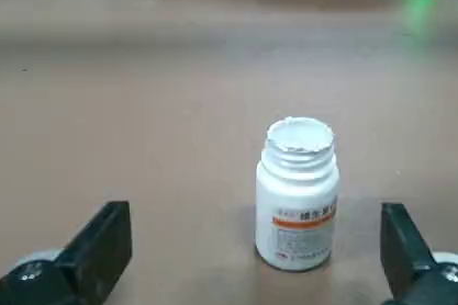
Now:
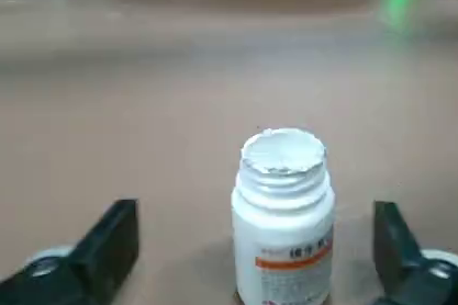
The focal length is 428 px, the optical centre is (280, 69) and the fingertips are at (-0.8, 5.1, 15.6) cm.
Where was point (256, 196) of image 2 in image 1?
[277, 168]
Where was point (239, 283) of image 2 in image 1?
[257, 237]
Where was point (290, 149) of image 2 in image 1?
[306, 134]
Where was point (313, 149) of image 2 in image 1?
[325, 135]
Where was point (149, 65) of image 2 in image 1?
[180, 52]
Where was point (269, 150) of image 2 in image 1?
[289, 134]
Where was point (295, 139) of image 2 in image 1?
[311, 127]
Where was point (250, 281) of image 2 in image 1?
[267, 235]
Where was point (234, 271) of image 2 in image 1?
[254, 227]
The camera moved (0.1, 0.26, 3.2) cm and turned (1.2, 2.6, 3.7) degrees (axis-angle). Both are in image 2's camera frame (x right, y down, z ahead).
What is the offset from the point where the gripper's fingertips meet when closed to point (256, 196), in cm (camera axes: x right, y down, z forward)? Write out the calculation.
Same point in image 1: (277, 168)
Lens distortion: small
Without the rotation = (277, 168) rotated by (-1.2, -2.6, -3.7) degrees = (264, 178)
Disparity in y = 178 - 196 = -18 px
Pixels from centre = 178 - 69 = 109 px
Depth = (focal length * move down - pixels from centre * move ahead) / disparity = (428 * 0.26 - 109 * 3.2) / (-18) = (111.28 - 348.8) / (-18) = -237.52 / (-18) = 13.2 cm
Right of the camera = (x - centre x) * depth / focal length = (256 - 280) * 13.2 / 428 = -0.7 cm
Down from the camera = (y - centre y) * depth / focal length = (196 - 69) * 13.2 / 428 = 3.9 cm
Offset = (right, down, depth) - fingertips = (-0.7, 3.9, 13.2) - (-0.8, 5.1, 15.6) = (0.1, -1.2, -2.4) cm
Between the fingers? maybe
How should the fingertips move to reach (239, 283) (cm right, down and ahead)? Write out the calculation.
Same point in image 1: (257, 237)
Lens distortion: small
Without the rotation = (257, 237) rotated by (-1.2, -2.6, -3.7) degrees = (249, 250)
Disparity in y = 250 - 283 = -33 px
Pixels from centre = 250 - 69 = 181 px
Depth = (focal length * move down - pixels from centre * move ahead) / disparity = (428 * 0.26 - 181 * 3.2) / (-33) = (111.28 - 579.2) / (-33) = -467.92 / (-33) = 14.2 cm
Right of the camera = (x - centre x) * depth / focal length = (239 - 280) * 14.2 / 428 = -1.4 cm
Down from the camera = (y - centre y) * depth / focal length = (283 - 69) * 14.2 / 428 = 7.1 cm
Offset = (right, down, depth) - fingertips = (-1.4, 7.1, 14.2) - (-0.8, 5.1, 15.6) = (-0.6, 2.0, -1.4) cm
Between the fingers? no
